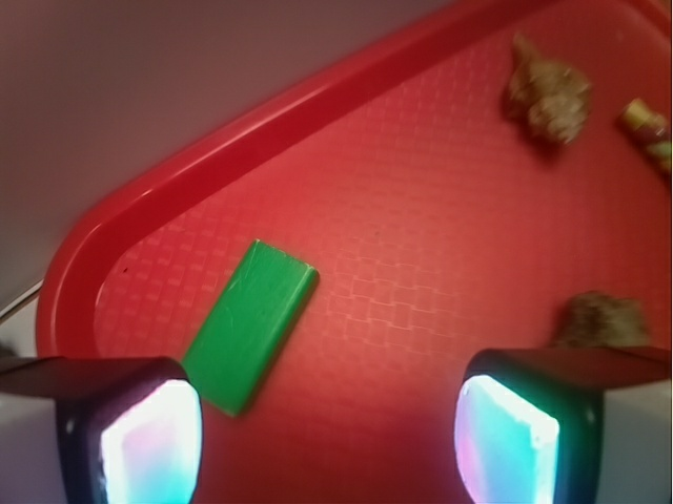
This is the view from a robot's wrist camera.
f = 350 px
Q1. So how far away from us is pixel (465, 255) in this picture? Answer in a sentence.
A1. The z-distance from the camera to pixel (465, 255) is 5.8 in.

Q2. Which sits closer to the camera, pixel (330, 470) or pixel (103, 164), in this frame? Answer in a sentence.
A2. Between pixel (103, 164) and pixel (330, 470), the nearer to the camera turns out to be pixel (330, 470).

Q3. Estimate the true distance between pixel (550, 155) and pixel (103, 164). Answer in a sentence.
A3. The distance of pixel (550, 155) from pixel (103, 164) is about 8.0 in.

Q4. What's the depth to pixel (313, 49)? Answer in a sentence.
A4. The estimated depth of pixel (313, 49) from the camera is 6.3 in.

